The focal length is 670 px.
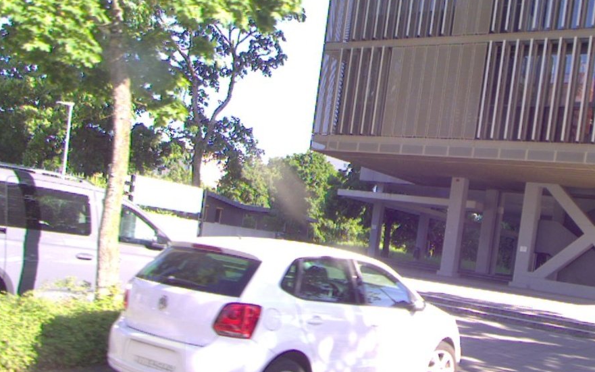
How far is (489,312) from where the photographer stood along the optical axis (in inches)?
574

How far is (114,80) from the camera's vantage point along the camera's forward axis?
24.6ft

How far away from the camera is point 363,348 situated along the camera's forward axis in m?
5.88

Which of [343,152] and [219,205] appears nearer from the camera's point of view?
[343,152]

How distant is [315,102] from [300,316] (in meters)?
24.4

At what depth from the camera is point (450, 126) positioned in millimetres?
24647

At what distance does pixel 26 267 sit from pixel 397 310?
14.2 feet

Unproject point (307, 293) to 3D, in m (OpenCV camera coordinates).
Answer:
(0.09, 0.84, 5.47)

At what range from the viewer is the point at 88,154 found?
3471 cm

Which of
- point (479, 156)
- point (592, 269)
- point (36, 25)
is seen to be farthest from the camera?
point (592, 269)

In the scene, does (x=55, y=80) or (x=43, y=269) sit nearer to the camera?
(x=43, y=269)

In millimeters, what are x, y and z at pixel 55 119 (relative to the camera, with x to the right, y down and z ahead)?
(-9464, -2428, 29679)

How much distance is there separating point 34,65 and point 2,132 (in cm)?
3789

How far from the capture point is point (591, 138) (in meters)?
20.6

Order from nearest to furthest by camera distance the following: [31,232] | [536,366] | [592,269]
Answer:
[31,232] < [536,366] < [592,269]

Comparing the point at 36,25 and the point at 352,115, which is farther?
the point at 352,115

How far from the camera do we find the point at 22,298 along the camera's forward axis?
6914mm

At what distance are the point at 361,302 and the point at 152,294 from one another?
1.74 m

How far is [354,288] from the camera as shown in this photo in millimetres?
5904

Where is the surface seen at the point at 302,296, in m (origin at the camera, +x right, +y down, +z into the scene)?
(0.05, 0.85, 5.35)

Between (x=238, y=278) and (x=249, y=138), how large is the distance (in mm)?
27091

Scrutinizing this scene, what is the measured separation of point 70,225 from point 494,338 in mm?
6908

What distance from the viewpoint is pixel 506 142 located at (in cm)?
2299
